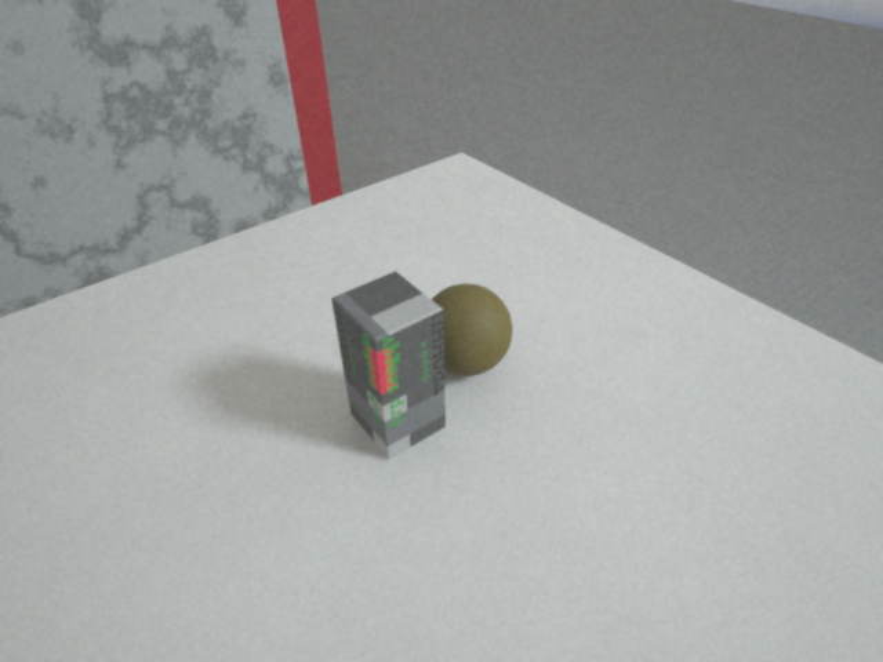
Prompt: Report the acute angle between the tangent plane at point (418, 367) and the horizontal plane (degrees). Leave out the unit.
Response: 90

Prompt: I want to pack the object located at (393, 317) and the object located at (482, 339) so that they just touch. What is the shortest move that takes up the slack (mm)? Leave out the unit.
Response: 11

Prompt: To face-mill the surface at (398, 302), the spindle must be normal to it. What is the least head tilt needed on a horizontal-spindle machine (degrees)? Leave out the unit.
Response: 90

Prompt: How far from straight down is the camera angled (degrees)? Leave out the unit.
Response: 50

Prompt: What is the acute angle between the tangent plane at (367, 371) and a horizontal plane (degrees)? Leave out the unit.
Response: 90

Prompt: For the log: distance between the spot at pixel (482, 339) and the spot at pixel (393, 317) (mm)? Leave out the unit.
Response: 56

